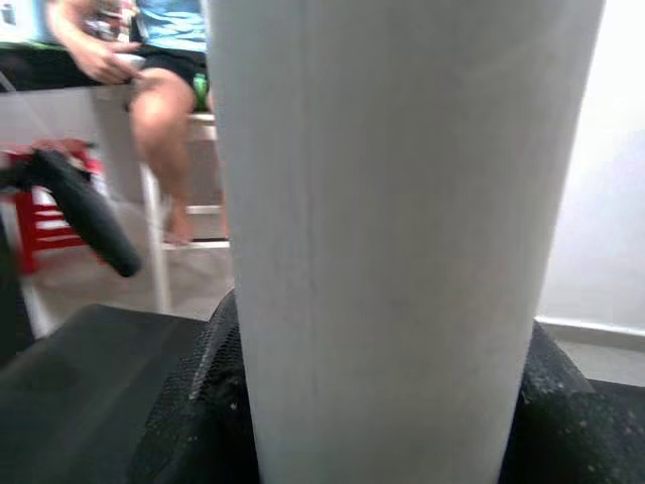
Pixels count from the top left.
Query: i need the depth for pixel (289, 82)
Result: 0.043 m
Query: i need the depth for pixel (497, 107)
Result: 0.042 m
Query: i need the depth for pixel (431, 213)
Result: 0.045 m
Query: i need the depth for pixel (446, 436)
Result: 0.054 m
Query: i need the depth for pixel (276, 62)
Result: 0.043 m
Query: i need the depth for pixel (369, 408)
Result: 0.052 m
